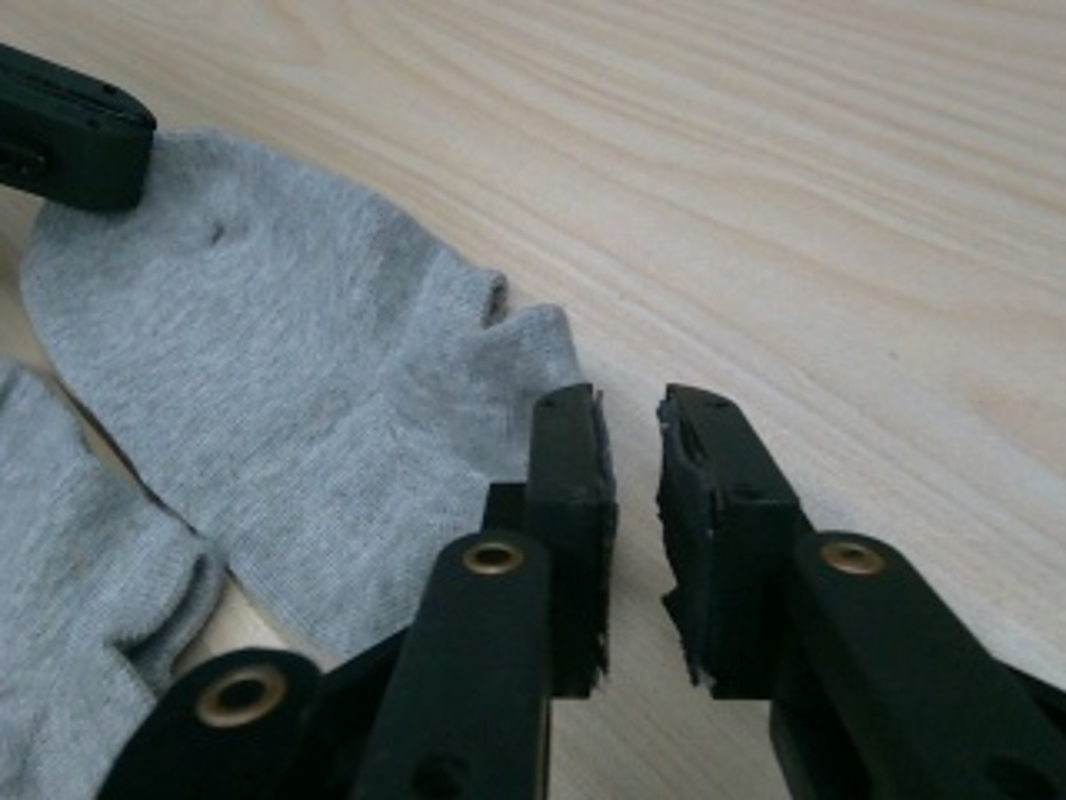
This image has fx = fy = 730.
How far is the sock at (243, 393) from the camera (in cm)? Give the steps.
Physical size ≈ 7.8 cm
Edge pixels: (160, 499), (392, 206)
Size in the image = √((392 - 160)² + (499 - 206)²) = 374 px
Distance = focal length × physical size / size in the image = 730 × 7.8 / 374 = 15.2 cm
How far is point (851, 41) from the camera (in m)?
0.185
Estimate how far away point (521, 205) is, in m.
0.175
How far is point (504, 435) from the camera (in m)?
0.126
